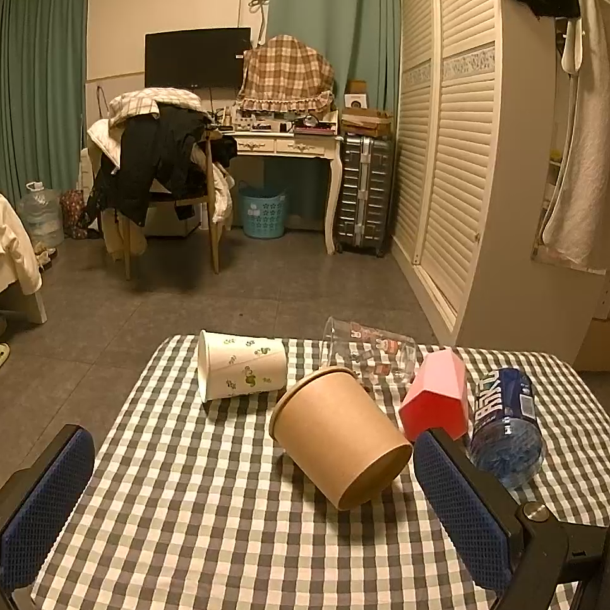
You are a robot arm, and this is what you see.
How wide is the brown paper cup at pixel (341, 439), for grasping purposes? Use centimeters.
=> 7.6 cm
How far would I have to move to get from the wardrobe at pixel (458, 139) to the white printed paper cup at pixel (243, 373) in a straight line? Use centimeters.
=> 151.3 cm
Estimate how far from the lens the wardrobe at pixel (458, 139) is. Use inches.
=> 52.3 in
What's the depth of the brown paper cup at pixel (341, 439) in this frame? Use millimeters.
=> 260 mm
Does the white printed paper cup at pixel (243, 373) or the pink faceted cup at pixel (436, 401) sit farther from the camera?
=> the white printed paper cup
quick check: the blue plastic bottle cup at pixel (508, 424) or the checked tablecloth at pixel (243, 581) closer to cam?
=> the checked tablecloth
